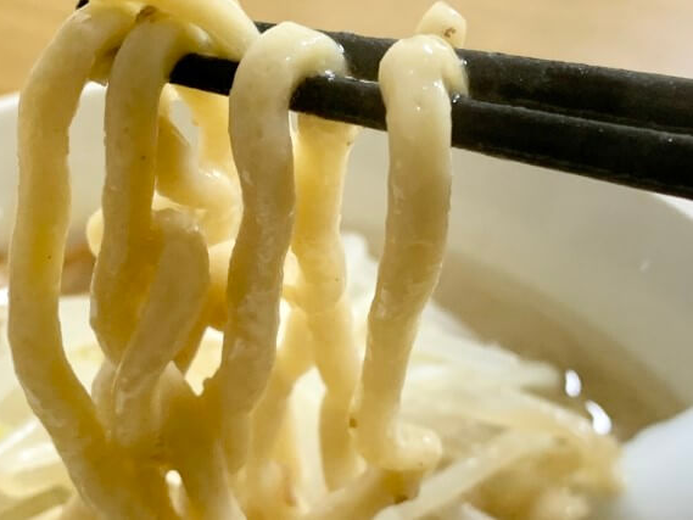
the thick noodle at [407, 239] distance from pixel [314, 257] = 3 centimetres.
lens-to-thick noodle at [407, 239] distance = 19 centimetres.
pixel [218, 124] distance from lens = 21 centimetres.
pixel [169, 72] depth value = 19 centimetres.
camera-to-pixel [314, 257] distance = 21 centimetres.
